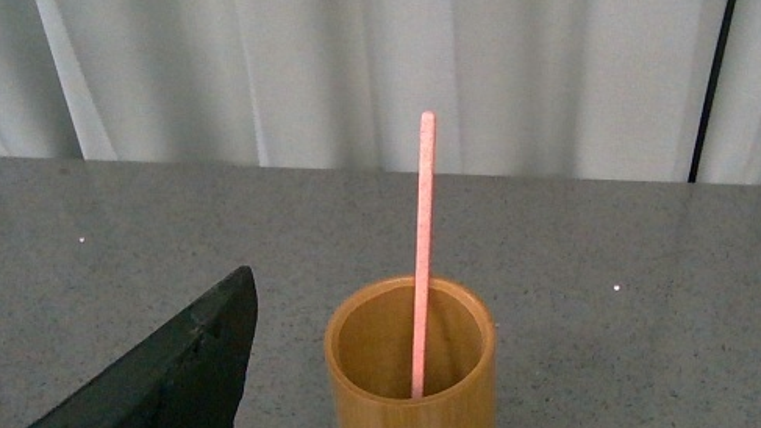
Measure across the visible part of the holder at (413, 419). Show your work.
True size: about 7.4 cm
Edge pixels: (333, 394), (494, 394)
Size in pixels = 494 - 333 = 161 px
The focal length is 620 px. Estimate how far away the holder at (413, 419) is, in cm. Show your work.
Distance = focal length * true size / size in pixels = 620 * 7.4 / 161 = 28.5 cm
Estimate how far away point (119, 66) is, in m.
0.636
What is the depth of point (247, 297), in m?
0.096
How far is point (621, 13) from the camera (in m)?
0.557
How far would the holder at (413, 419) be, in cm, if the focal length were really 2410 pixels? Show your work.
Distance = focal length * true size / size in pixels = 2410 * 7.4 / 161 = 110.8 cm
